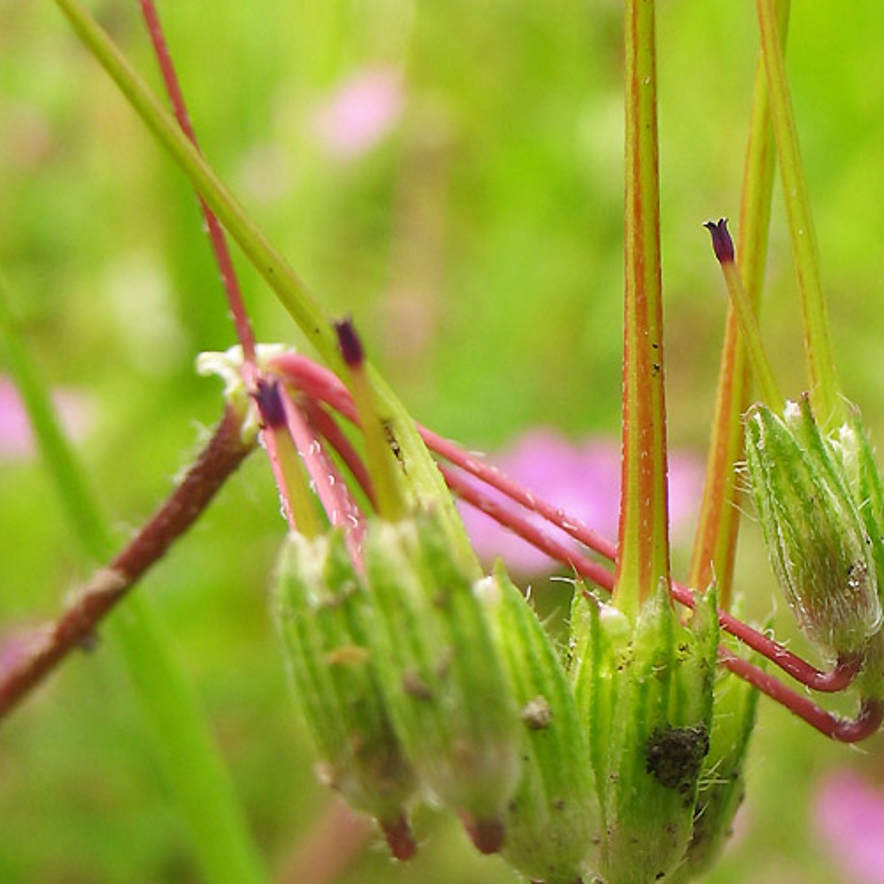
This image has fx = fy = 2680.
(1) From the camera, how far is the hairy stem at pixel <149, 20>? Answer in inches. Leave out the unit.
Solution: 2.8
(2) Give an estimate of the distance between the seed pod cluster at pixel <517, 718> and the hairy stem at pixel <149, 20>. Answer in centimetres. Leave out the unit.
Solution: 2.1
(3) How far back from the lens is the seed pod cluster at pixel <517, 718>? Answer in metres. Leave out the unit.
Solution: 0.064
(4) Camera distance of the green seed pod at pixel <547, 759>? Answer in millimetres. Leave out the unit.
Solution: 65
